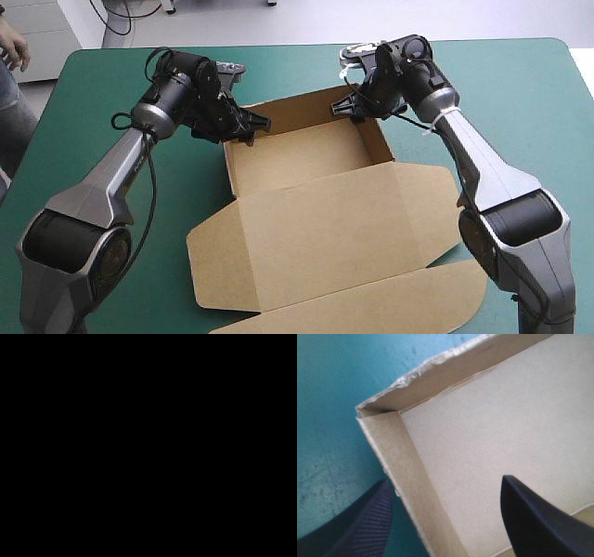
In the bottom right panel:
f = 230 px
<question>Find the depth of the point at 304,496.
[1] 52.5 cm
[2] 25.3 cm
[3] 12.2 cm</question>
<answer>[2] 25.3 cm</answer>
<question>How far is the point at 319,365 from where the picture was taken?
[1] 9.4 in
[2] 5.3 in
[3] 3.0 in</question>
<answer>[1] 9.4 in</answer>
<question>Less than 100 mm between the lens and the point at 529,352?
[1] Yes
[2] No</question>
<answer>[2] No</answer>
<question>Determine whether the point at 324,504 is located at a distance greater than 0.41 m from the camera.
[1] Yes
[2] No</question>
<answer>[2] No</answer>
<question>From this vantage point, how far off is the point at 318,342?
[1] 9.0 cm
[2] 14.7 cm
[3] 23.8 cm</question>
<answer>[3] 23.8 cm</answer>
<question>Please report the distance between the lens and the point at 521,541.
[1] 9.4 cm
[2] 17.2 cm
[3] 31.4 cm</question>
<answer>[1] 9.4 cm</answer>
